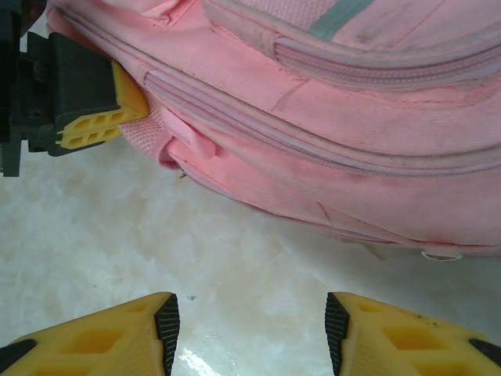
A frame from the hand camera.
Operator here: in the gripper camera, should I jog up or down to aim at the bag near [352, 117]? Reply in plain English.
Direction: up.
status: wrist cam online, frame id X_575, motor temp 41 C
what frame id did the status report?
The reported frame id is X_575.
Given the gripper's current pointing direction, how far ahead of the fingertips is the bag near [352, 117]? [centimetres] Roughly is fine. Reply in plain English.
I'd say 5cm.
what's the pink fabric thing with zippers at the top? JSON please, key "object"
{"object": "bag"}
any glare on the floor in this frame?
Yes, there's a bright reflection on the floor near the bottom, between the gripper fingers.
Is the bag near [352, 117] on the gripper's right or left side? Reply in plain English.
The answer is right.
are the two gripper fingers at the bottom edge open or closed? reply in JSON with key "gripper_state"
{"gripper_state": "open"}
